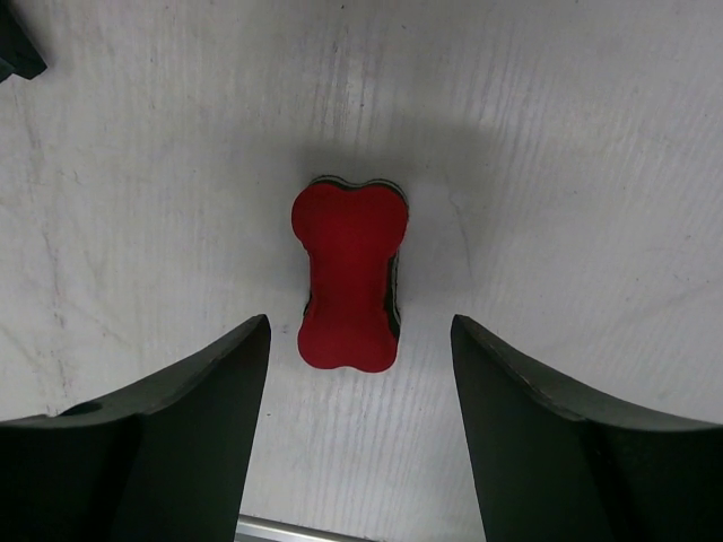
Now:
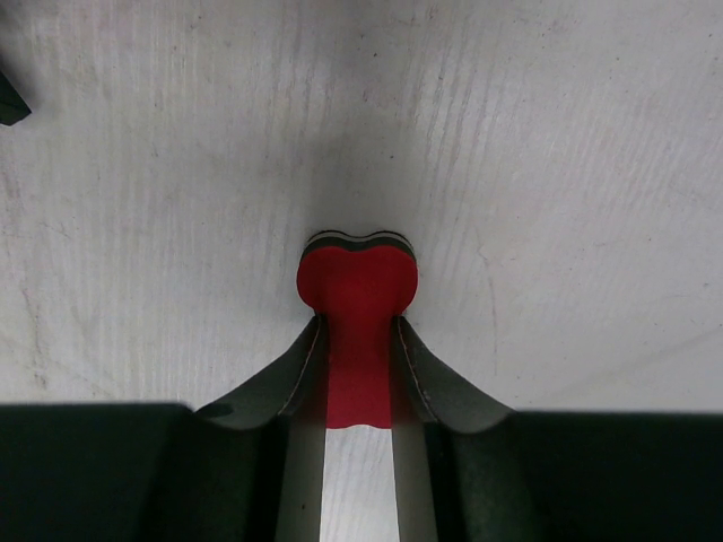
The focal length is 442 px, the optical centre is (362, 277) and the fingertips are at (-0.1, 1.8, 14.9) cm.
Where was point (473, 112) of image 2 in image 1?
[436, 57]
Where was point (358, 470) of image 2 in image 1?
[344, 424]
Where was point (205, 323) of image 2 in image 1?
[198, 268]
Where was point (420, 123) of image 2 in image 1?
[387, 71]
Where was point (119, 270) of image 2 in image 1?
[123, 216]
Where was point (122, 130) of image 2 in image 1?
[124, 84]
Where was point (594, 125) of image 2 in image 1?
[557, 69]
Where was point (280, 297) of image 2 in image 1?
[266, 244]
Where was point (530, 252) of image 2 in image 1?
[501, 200]
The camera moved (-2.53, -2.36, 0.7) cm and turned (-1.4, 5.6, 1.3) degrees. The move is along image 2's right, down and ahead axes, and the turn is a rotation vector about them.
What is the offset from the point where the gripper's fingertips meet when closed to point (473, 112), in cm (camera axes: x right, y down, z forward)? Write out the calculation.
Match in image 1: (436, 57)
Lens distortion: small
Without the rotation = (436, 57) rotated by (1.4, -5.6, -1.3) degrees = (388, 45)
Parallax in x = 388 − 473 = -85 px
Pixels from centre = 388 − 362 = 26 px
Depth = (focal length × move right − pixels from centre × move ahead) / parallax = (442 × (-2.53) − 26 × 0.7) / (-85) = (-1118.26 − 18.2) / (-85) = -1136.46 / (-85) = 13.4 cm
Right of the camera = (x − centre x) × depth / focal length = (473 − 362) × 13.4 / 442 = 3.4 cm
Down from the camera = (y − centre y) × depth / focal length = (112 − 277) × 13.4 / 442 = -5.0 cm
From the fingertips = (right, down, depth) − fingertips = (3.4, -5.0, 13.4) − (-0.1, 1.8, 14.9) = (3.5, -6.8, -1.5) cm
Is that point where the fingertips would close? no
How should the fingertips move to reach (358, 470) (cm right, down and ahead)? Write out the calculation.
Match in image 1: (344, 424)
Lens distortion: small
Without the rotation = (344, 424) rotated by (1.4, -5.6, -1.3) degrees = (304, 414)
Parallax in y = 414 − 470 = -56 px
Pixels from centre = 414 − 277 = 137 px
Depth = (focal length × move down − pixels from centre × move ahead) / parallax = (442 × (-2.36) − 137 × 0.7) / (-56) = (-1043.12 − 95.9) / (-56) = -1139.02 / (-56) = 20.3 cm
Right of the camera = (x − centre x) × depth / focal length = (358 − 362) × 20.3 / 442 = -0.2 cm
Down from the camera = (y − centre y) × depth / focal length = (470 − 277) × 20.3 / 442 = 8.9 cm
From the fingertips = (right, down, depth) − fingertips = (-0.2, 8.9, 20.3) − (-0.1, 1.8, 14.9) = (-0.1, 7.1, 5.4) cm
Is that point where the fingertips would close? no
